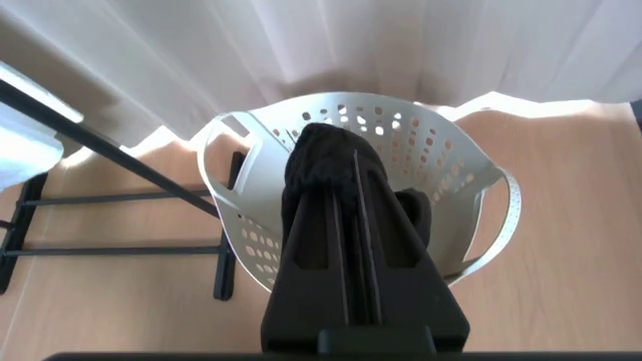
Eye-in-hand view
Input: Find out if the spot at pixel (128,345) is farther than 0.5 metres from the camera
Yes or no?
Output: Yes.
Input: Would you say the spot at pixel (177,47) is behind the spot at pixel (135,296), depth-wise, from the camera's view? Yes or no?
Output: No.
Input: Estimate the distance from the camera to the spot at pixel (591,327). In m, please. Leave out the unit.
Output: 0.650
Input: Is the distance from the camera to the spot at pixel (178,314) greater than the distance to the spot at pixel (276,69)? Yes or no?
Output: Yes.
